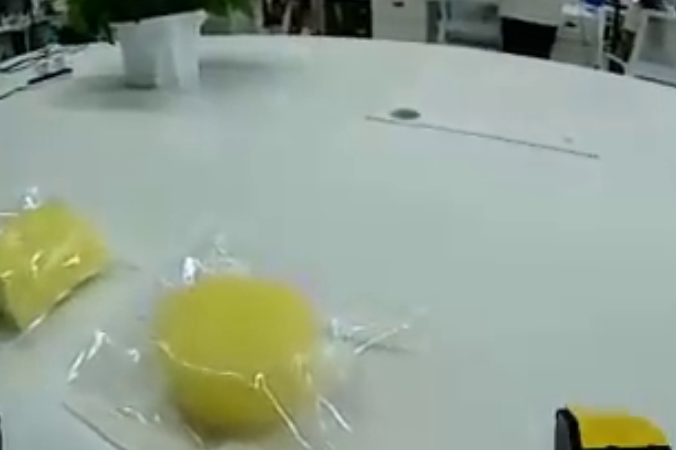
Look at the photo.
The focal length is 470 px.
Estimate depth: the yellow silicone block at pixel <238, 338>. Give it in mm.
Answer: 204 millimeters
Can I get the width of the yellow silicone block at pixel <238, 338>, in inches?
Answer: 2.8 inches
